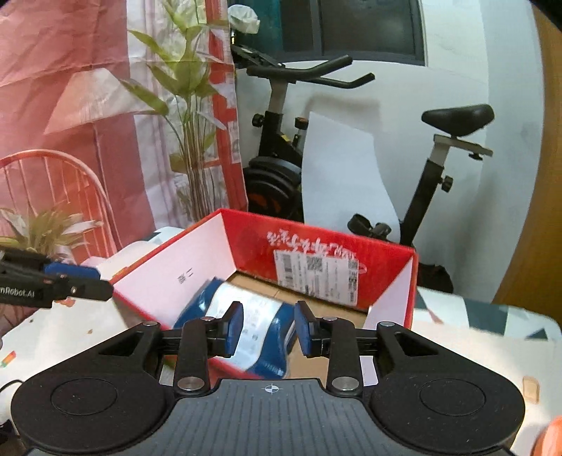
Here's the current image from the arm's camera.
Input: How far is it from the point at (x=149, y=227) over to the point at (x=149, y=74)?
A: 185.0cm
B: 40.5cm
C: 395.6cm
D: 86.5cm
Output: B
Input: So how far away from us is the point at (x=149, y=74) in this picture?
A: 79.2cm
B: 31.0cm
C: 19.4cm
D: 49.5cm
Output: D
Input: I'd like to know the distance between the point at (x=407, y=315) and the point at (x=273, y=205).
A: 47.0cm
B: 85.9cm
Output: B
Input: Find how much deeper the point at (x=342, y=114) is than the point at (x=407, y=315) in this image.
A: 78.8cm
B: 36.4cm
C: 16.8cm
Output: A
Input: Distance from the point at (x=176, y=269) to the point at (x=342, y=114)?
A: 60.5cm
B: 98.4cm
Output: B
Input: Tell me the distance between the camera and the point at (x=416, y=227).
A: 35.4cm
B: 53.0cm
C: 118.5cm
D: 79.3cm
Output: D
